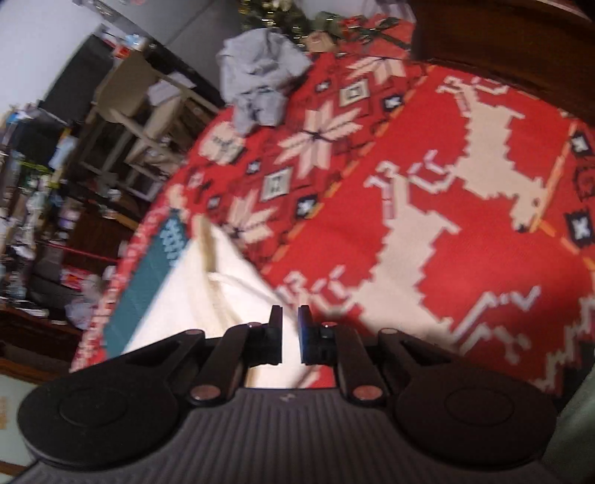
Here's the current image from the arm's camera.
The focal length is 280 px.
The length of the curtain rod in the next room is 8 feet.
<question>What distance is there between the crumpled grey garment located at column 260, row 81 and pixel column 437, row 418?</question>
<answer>I'd say 0.363 meters.</answer>
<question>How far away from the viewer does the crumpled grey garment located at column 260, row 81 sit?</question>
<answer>The depth is 0.305 meters.</answer>
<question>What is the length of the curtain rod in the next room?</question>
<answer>8 feet</answer>
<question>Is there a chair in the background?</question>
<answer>Yes, a tan chair is visible on the left side.</answer>
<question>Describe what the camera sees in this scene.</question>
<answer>A black two-fingered gripper reaches over a bed or similar surface covered with a red patterned cloth showing pale reindeer and snowflake shapes. A white cloth lies near the fingers, with a teal item beside it and a crumpled grey garment farther back. A chair and a cluttered area are visible to the left.</answer>
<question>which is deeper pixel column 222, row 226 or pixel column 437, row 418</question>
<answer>Pixel column 222, row 226 is farther.</answer>
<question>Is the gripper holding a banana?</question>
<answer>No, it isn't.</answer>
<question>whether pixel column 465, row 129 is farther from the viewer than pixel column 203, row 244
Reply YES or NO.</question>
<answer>NO</answer>
